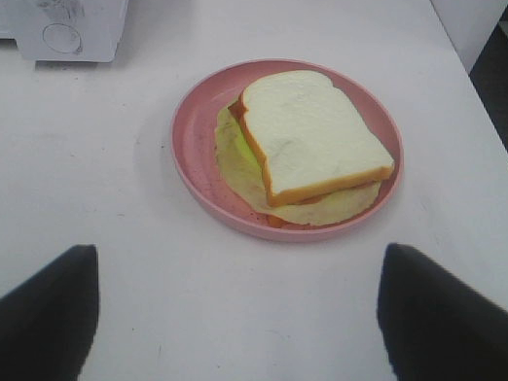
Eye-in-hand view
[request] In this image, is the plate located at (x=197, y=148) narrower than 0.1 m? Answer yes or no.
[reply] No.
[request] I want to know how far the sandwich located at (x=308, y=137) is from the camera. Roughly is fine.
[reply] Roughly 41 cm from the viewpoint.
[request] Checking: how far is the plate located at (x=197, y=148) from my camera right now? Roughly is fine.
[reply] Roughly 45 cm from the viewpoint.
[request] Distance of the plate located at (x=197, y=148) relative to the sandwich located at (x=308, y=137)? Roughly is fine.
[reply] My estimate is 11 cm.
